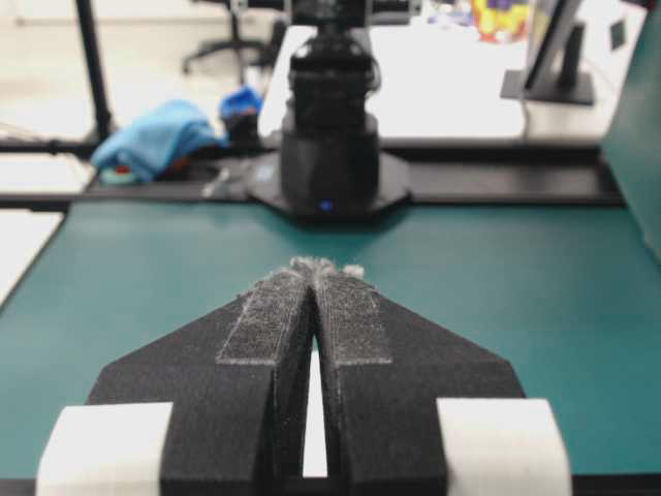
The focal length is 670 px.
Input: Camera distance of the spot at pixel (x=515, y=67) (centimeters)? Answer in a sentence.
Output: The spot at pixel (x=515, y=67) appears at a camera distance of 144cm.
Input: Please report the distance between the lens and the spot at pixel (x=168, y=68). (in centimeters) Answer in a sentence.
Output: From the lens, the spot at pixel (x=168, y=68) is about 378cm away.
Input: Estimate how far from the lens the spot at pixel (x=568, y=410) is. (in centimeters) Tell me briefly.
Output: The depth at the spot at pixel (x=568, y=410) is 54cm.
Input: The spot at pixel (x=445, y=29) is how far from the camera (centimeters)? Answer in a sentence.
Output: The camera is separated from the spot at pixel (x=445, y=29) by 173cm.
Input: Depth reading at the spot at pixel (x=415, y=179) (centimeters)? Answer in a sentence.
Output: Relative to the camera, the spot at pixel (x=415, y=179) sits at a depth of 91cm.
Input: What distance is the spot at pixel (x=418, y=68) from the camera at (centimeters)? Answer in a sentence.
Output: From where the picture was taken, the spot at pixel (x=418, y=68) is about 140cm away.
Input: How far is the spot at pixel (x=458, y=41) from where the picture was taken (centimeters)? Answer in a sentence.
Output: By my estimate, the spot at pixel (x=458, y=41) is 161cm from the camera.
